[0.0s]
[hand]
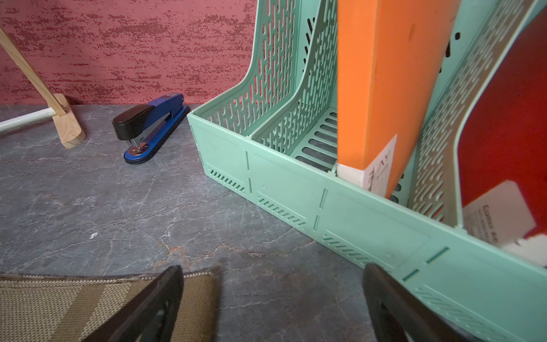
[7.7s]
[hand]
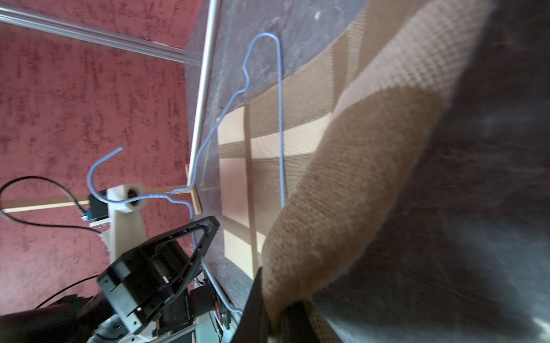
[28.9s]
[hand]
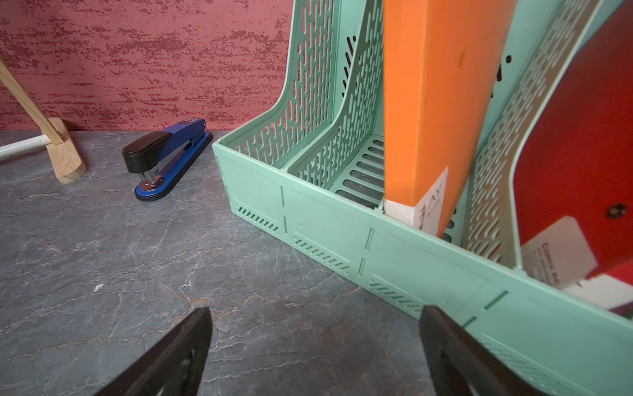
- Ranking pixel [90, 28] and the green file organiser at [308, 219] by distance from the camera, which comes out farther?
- It's pixel [90, 28].
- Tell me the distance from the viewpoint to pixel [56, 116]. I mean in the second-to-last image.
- Estimated at 59.4 cm.
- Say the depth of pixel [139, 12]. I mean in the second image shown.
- 59.4 cm, roughly.
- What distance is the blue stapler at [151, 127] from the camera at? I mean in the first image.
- Looks like 31.1 cm.
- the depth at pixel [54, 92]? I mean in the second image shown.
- The camera is 59.4 cm from pixel [54, 92].
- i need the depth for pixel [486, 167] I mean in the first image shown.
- 14.2 cm or so.
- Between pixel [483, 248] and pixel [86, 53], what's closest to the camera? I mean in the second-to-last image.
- Pixel [483, 248] sits closer.
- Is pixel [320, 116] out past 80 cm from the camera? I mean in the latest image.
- No.
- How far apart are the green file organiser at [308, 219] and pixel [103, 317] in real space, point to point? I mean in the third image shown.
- Estimated: 19.1 cm.
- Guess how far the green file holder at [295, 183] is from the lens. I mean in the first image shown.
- 16.7 cm, roughly.
